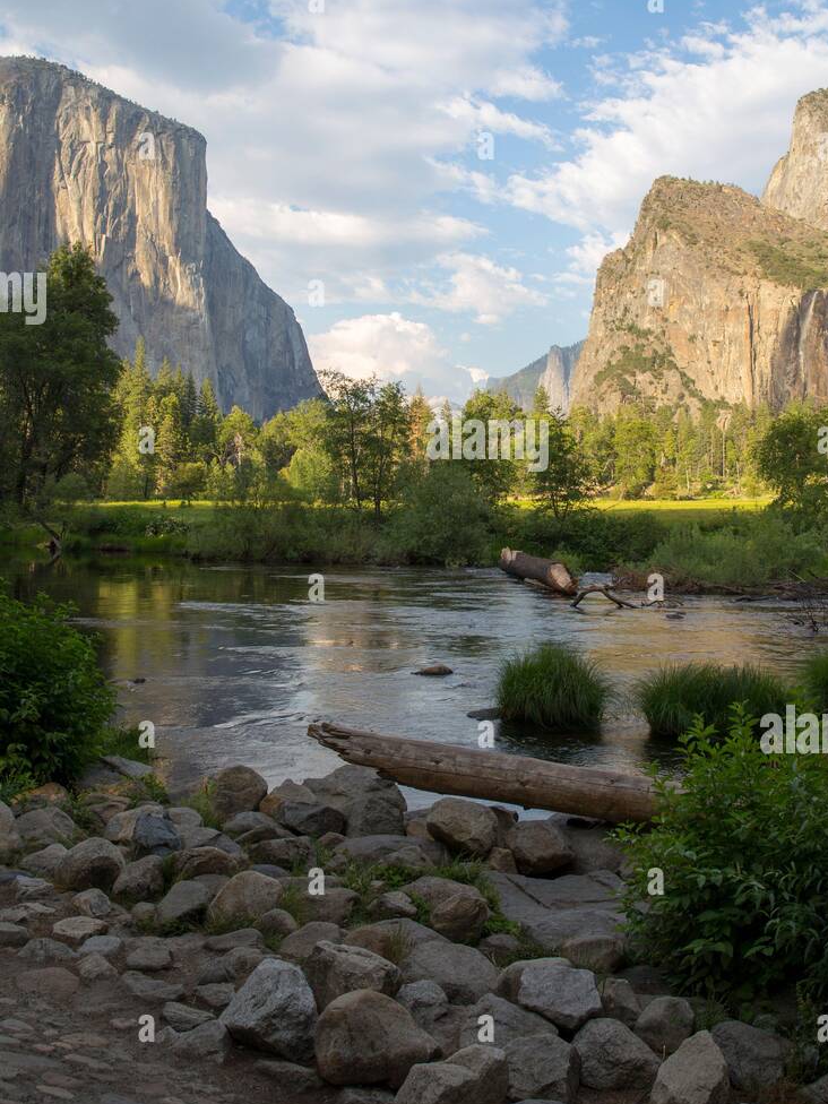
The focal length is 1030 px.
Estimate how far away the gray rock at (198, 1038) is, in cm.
523.0
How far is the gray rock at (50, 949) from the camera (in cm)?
629.7
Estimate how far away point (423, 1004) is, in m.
5.68
